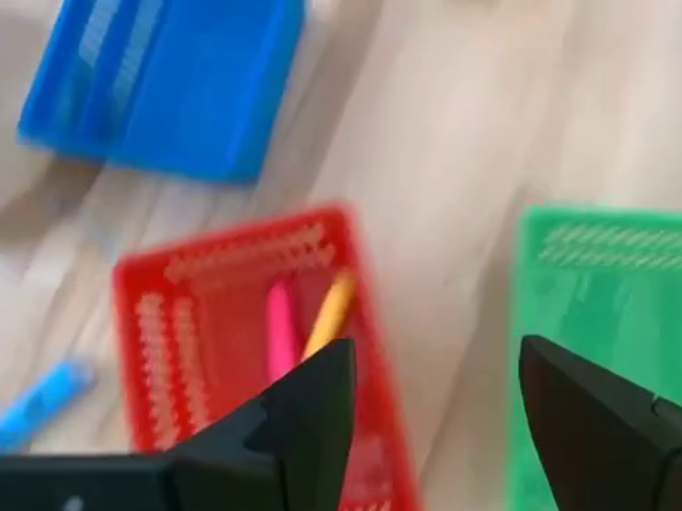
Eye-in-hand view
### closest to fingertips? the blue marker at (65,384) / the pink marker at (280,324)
The pink marker.

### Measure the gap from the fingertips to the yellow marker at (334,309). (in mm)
145 mm.

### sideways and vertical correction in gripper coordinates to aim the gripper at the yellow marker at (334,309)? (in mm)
Left 42 mm; down 45 mm.

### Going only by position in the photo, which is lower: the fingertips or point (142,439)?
Point (142,439).

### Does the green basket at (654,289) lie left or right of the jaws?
Right.

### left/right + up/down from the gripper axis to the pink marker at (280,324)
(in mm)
Left 69 mm; down 51 mm.

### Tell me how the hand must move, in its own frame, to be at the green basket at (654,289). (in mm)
Right 125 mm; down 39 mm; forward 144 mm.

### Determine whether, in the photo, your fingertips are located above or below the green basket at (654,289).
Below.

